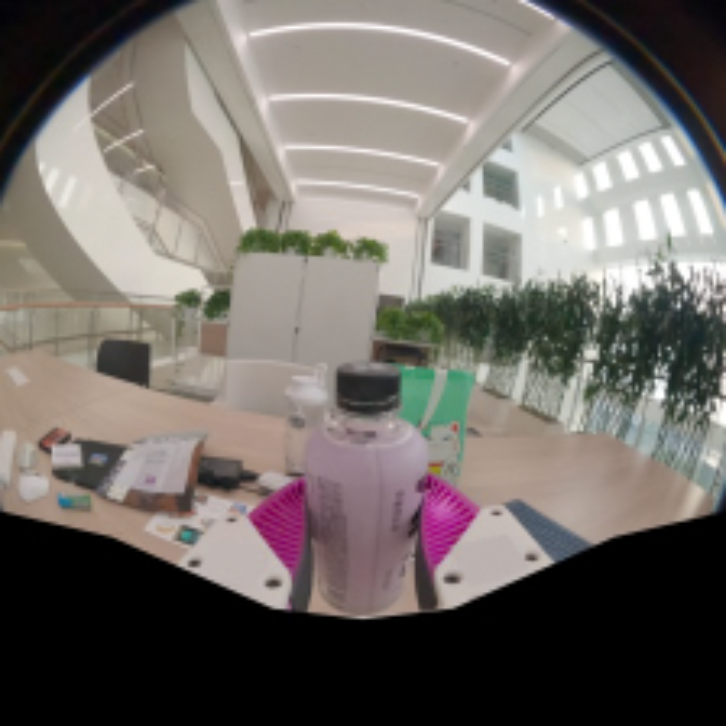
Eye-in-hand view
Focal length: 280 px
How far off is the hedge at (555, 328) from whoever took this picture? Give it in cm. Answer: 245.6
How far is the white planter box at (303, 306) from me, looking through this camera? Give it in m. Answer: 2.916
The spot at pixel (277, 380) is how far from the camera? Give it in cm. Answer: 100.5
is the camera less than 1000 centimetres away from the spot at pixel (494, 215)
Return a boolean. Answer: true
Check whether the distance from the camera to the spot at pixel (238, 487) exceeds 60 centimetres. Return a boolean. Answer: false
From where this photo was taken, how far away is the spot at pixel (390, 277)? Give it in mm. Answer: 7605
